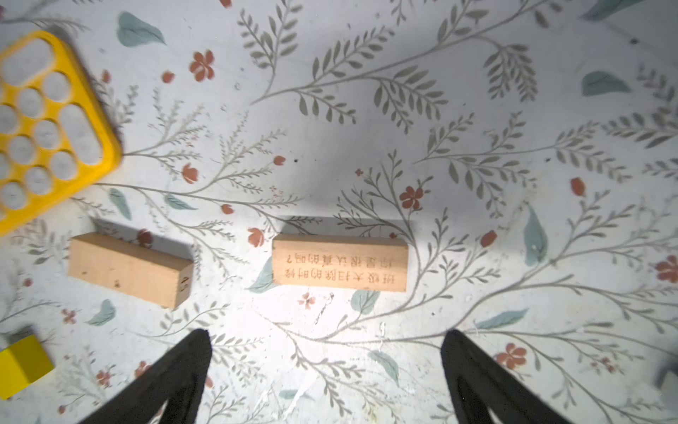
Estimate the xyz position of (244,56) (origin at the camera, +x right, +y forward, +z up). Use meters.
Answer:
(-0.048, 0.138, 0.082)

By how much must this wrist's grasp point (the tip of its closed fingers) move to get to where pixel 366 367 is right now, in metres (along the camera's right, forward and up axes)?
(0.026, 0.057, -0.045)

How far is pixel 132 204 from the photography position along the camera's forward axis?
0.157m

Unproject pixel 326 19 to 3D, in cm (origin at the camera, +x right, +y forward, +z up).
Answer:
(0.0, 13.0, 9.6)

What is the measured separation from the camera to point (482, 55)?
0.124 metres

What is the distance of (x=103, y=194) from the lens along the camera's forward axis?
159mm

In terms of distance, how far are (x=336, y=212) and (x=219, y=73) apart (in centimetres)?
10.3

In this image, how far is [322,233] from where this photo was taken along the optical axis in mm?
144

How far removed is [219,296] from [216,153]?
0.288 ft

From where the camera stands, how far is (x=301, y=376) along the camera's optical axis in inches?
6.19

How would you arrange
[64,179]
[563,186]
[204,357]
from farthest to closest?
[64,179] > [563,186] > [204,357]

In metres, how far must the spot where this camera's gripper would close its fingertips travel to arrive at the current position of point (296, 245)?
0.051

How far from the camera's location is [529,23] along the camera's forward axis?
12.0 cm

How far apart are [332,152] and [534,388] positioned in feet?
0.582

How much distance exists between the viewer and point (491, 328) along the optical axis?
139 millimetres

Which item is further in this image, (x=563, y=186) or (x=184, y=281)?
(x=184, y=281)

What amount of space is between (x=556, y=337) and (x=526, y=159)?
9.7cm

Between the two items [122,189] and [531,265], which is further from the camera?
[122,189]

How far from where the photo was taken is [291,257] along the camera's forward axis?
134 mm

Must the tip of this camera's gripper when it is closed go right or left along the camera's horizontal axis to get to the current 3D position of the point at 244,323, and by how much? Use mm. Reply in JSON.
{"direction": "left", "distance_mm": 54}

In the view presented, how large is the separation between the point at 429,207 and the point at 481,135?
0.147ft

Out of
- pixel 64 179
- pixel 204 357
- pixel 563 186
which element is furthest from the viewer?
pixel 64 179

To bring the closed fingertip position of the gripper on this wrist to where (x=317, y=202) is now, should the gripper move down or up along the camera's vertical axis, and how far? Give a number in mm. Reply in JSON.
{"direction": "up", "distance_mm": 53}

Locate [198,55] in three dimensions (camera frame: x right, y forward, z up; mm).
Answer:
(-76, 141, 84)

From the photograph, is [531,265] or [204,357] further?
[531,265]

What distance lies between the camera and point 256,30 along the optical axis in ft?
0.444

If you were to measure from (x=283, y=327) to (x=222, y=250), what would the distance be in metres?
0.061
